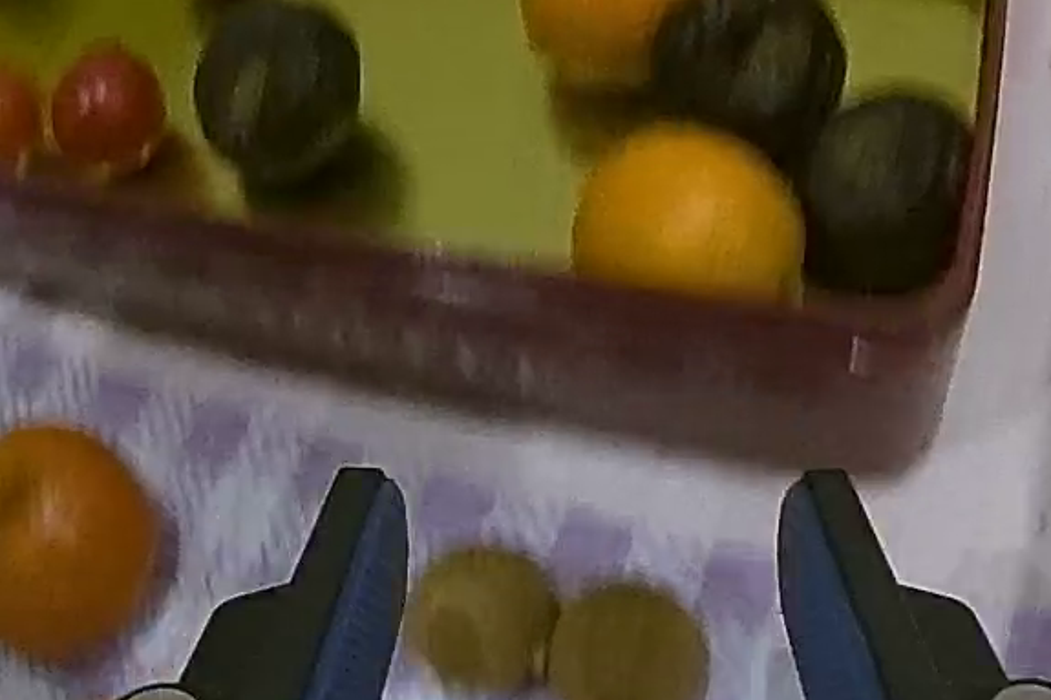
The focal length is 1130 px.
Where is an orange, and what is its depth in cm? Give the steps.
Position in the image: (682, 201)
Edges: (580, 193), (802, 225)
Apparent size = √((802 - 580)² + (225 - 193)²) = 224 px
True size ≈ 3.7 cm
Distance = focal length · true size / apparent size = 1130 · 3.7 / 224 = 18.7 cm
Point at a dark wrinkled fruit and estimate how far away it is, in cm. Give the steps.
Position in the image: (885, 169)
Edges: (803, 193), (962, 193)
Apparent size = 962 - 803 = 159 px
True size ≈ 2.8 cm
Distance = focal length · true size / apparent size = 1130 · 2.8 / 159 = 19.9 cm
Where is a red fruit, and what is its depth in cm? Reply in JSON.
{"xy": [103, 112], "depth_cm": 23.2}
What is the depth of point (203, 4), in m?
0.284
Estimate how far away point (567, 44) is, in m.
0.225
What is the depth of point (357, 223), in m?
0.230
